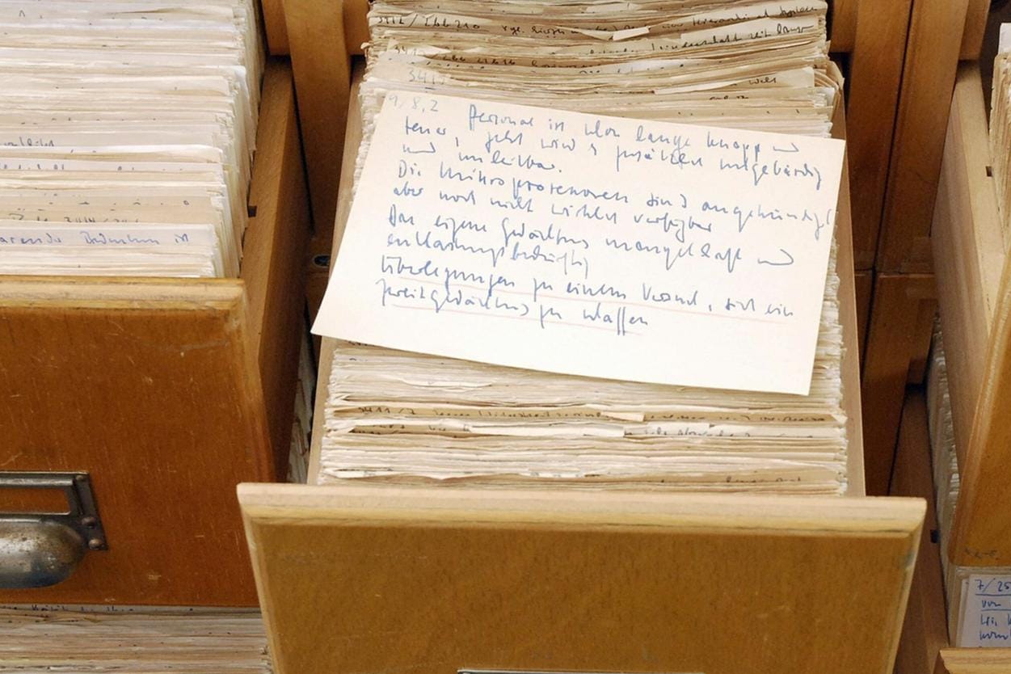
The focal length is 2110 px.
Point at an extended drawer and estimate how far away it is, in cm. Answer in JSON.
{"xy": [583, 628], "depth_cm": 61.1}
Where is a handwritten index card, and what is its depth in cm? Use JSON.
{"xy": [590, 246], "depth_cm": 67.2}
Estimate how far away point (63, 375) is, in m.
0.614
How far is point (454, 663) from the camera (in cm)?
62.4
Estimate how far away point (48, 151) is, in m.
0.669
